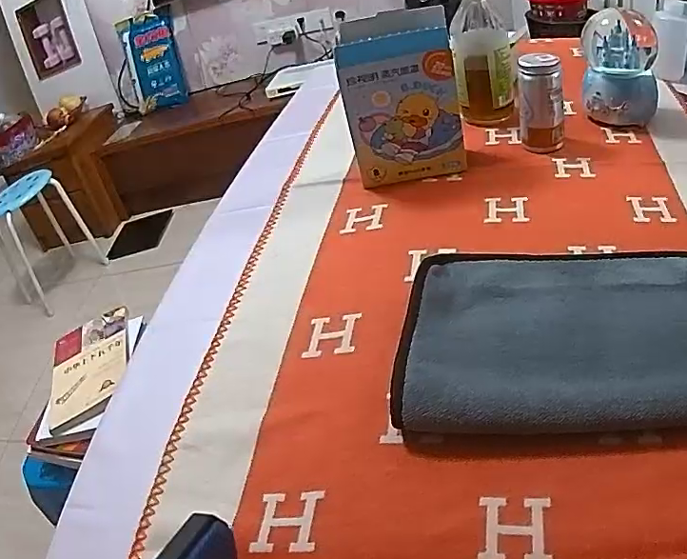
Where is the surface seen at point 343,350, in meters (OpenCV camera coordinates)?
(0.000, 0.059, 0.486)

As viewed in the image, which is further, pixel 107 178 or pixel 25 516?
pixel 107 178

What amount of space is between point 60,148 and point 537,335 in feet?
7.897

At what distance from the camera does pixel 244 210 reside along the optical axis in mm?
726

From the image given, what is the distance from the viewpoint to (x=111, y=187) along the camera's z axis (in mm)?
2535

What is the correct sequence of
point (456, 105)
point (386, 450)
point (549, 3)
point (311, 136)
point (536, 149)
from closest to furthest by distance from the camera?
point (386, 450), point (456, 105), point (536, 149), point (311, 136), point (549, 3)

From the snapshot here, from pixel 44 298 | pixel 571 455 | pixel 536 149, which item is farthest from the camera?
pixel 44 298

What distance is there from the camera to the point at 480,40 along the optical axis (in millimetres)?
689

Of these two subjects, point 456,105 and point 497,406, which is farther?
point 456,105

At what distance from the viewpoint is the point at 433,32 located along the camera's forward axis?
1.873ft

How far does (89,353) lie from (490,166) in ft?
2.224

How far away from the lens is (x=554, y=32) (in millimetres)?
1778

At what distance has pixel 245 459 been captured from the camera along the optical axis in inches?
16.68

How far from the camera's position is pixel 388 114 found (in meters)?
0.628

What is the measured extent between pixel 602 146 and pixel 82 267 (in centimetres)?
228.5

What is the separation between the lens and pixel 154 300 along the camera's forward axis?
2.044m

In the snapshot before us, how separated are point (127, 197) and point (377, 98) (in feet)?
7.330

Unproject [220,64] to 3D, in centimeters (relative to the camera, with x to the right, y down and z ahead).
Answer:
(-59.4, -97.9, 252.2)

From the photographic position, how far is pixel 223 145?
2326 mm

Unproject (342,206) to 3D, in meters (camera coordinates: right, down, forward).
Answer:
(-0.003, -0.084, 0.669)

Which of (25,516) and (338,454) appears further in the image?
(25,516)

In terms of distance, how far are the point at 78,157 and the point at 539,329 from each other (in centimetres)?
239.2

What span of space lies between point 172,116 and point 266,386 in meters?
2.226
